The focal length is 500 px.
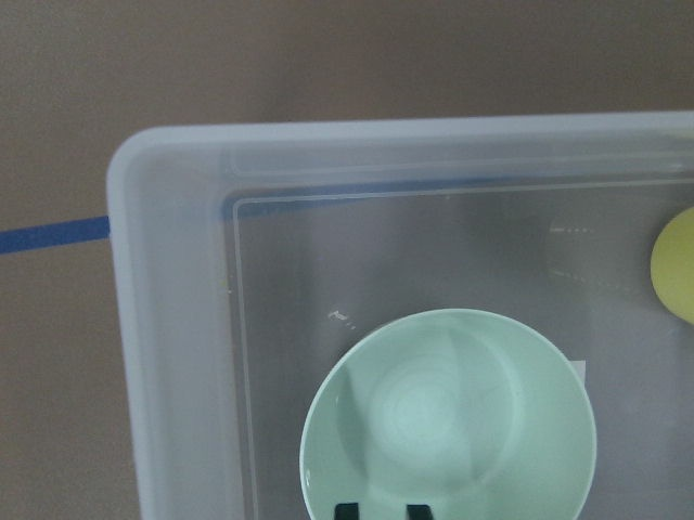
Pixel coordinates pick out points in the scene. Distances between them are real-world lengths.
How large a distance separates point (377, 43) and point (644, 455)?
0.800 feet

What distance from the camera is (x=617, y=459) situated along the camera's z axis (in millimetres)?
257

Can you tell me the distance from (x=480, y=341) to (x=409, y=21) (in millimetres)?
151

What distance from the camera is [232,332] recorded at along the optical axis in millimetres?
238

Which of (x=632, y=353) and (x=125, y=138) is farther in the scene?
(x=632, y=353)

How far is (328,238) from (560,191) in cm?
11.3

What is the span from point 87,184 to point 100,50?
5.9 centimetres

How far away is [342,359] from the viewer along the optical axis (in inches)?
8.81

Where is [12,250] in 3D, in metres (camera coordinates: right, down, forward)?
(-0.151, -0.005, 0.226)

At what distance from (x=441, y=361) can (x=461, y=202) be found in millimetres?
76

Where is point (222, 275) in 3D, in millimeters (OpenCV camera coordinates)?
(-58, 6, 235)

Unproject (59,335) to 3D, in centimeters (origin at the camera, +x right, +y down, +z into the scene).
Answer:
(-13.2, 3.3, 23.1)

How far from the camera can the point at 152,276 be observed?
0.206 metres

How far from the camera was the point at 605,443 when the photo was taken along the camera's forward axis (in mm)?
256

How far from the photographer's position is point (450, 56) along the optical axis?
23.2 centimetres

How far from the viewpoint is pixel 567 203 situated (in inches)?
9.52

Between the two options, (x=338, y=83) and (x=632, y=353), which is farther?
(x=632, y=353)

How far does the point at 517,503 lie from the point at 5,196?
0.875 feet

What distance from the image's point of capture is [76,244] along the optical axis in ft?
0.746

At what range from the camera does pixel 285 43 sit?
22.7cm
